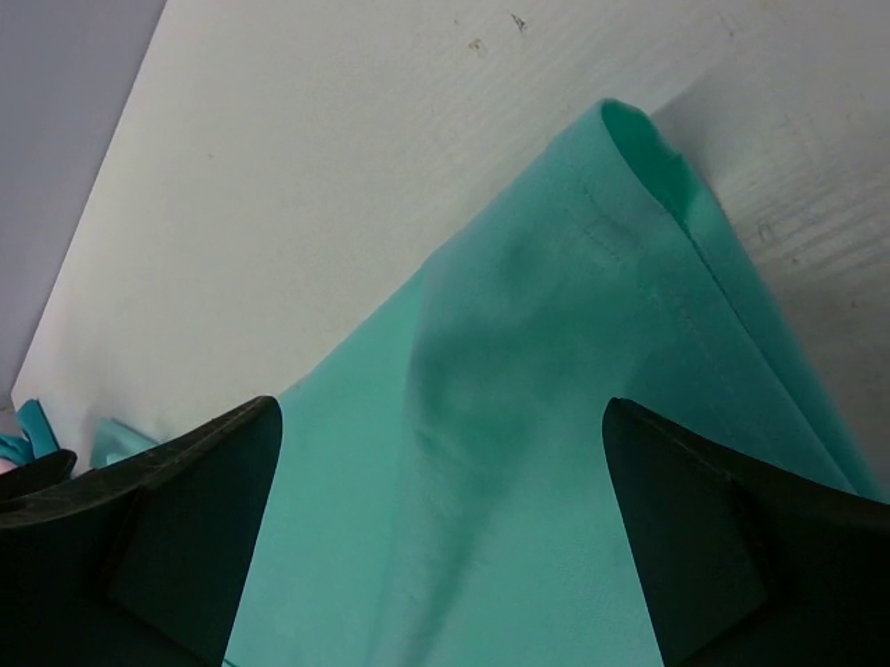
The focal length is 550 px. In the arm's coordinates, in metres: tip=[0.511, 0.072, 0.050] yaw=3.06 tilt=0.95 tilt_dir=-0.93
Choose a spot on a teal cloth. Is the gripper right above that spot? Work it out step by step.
Teal cloth: at (442, 531)
Going straight down, the gripper lands at: (500, 376)
Error right in the picture ≈ -0.024 m
Error up in the picture ≈ -0.065 m
Picture right, in the arm's axes = (cos(yaw), sin(yaw)) = (cos(3.06), sin(3.06)) = (-0.997, 0.082)
Picture up, in the arm's axes = (-sin(yaw), cos(yaw)) = (-0.082, -0.997)
Move = error right · picture right + error up · picture up = -0.024 · (-0.997, 0.082) + (-0.065) · (-0.082, -0.997) = (0.029, 0.063) m
Target = tip + move = (0.511, 0.072) + (0.029, 0.063) = (0.540, 0.135) m
Length of the move = √(0.029² + 0.063²) = 0.069 m
Lined up (within 0.02 m)? 0.069 ≥ 0.02, so no
